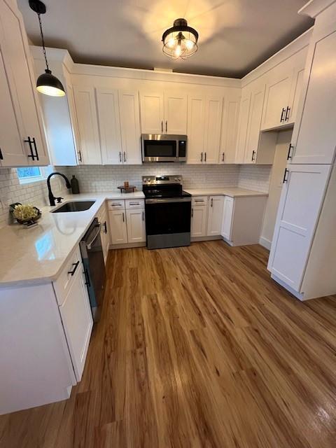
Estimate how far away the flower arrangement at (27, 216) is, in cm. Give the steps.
Edges: (9, 210), (40, 217)
Physical span: about 27.1 cm
Span in pixels = sqrt((40 - 9)^2 + (217 - 210)^2) = 32 px
Focal length: about 180 px
Distance from the camera = focal length * physical span / span in pixels = 180 * 27.1 / 32 = 152.4 cm
